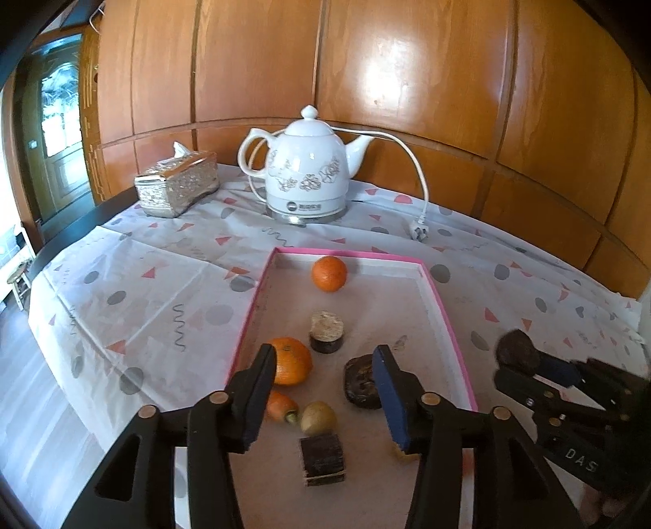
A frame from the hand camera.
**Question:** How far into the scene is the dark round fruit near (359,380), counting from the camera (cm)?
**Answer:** 17.5

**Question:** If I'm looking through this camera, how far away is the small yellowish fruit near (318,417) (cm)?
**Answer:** 15.2

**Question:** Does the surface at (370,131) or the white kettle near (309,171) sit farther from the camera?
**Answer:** surface at (370,131)

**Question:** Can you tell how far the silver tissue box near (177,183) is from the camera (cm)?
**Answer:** 39.6

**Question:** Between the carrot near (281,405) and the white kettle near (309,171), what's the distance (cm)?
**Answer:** 32.2

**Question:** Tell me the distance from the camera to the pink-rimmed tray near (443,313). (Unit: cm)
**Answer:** 23.1

